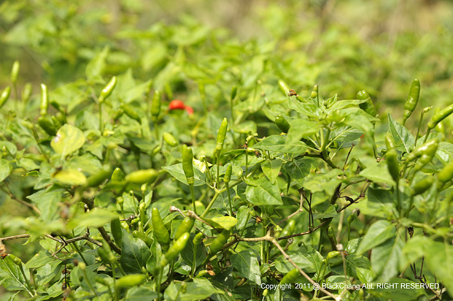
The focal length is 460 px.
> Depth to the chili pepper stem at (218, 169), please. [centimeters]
roughly 31.0 centimeters
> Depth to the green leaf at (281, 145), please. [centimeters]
roughly 29.3 centimeters
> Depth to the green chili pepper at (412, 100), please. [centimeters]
roughly 32.6 centimeters
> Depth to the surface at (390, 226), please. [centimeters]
roughly 26.7 centimeters
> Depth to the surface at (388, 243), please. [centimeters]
roughly 26.6 centimeters
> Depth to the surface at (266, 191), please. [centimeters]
roughly 29.8 centimeters
